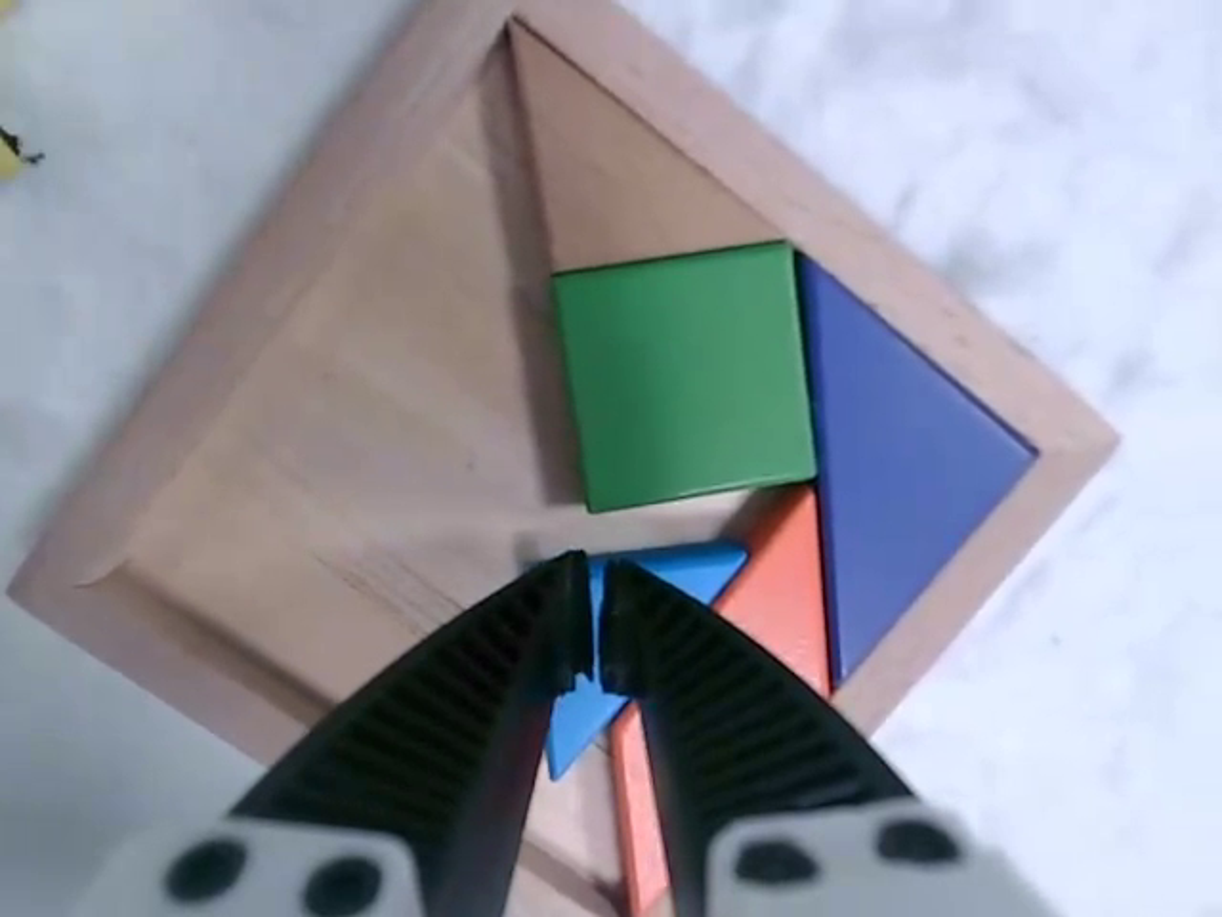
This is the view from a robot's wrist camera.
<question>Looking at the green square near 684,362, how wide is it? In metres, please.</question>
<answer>0.034 metres wide.</answer>
